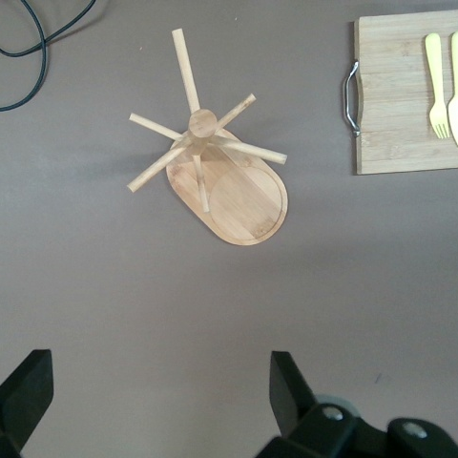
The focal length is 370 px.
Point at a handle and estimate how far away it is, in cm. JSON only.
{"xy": [432, 40], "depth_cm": 56.2}
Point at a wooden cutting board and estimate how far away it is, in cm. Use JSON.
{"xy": [398, 140], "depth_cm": 58.4}
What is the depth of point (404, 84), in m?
0.574
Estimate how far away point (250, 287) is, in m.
0.628
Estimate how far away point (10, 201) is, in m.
0.607
